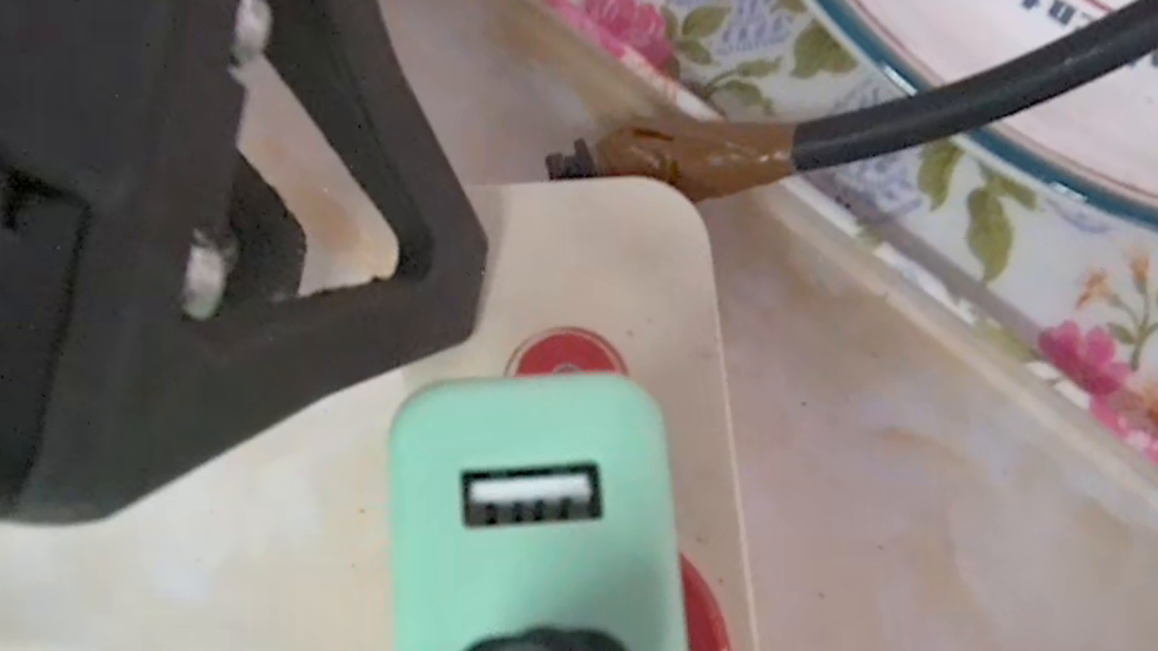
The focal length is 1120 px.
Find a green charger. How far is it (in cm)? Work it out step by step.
Pixel: (525, 462)
Endpoints: (396, 631), (681, 609)
Span in the image = sqrt((681 - 396)^2 + (631 - 609)^2) = 286 px
True span ≈ 2.5 cm
Depth = focal length * true span / span in the image = 1120 * 2.5 / 286 = 9.8 cm
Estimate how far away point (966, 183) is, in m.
0.203
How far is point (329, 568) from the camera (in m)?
0.179
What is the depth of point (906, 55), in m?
0.180
